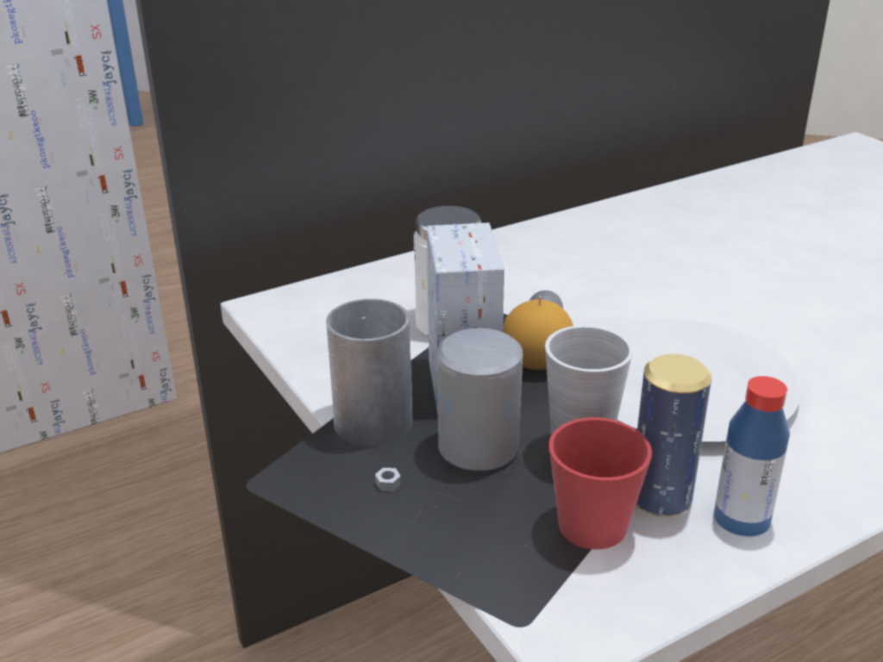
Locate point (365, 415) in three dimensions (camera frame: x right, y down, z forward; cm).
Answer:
(-6.9, 7.7, 90.6)

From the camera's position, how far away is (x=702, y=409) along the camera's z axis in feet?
2.569

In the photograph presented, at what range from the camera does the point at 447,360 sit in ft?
2.778

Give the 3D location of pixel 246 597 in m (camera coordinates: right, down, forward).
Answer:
(-0.302, 0.412, 1.540)

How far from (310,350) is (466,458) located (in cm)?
26.5

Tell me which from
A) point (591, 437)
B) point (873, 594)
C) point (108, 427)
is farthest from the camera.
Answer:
point (108, 427)

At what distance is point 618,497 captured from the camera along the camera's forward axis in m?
0.767

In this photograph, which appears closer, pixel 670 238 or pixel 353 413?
pixel 353 413

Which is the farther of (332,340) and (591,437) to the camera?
(332,340)

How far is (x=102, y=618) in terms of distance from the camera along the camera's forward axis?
1643mm

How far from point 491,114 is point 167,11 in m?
0.467

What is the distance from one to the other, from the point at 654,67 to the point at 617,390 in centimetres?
79.7

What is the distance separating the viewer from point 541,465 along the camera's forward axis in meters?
0.898

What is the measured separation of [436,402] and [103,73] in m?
1.154

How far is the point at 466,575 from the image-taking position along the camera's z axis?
78.1 centimetres

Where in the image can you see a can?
(673, 431)

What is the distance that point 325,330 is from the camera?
110.4 cm

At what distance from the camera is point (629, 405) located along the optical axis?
0.961 m
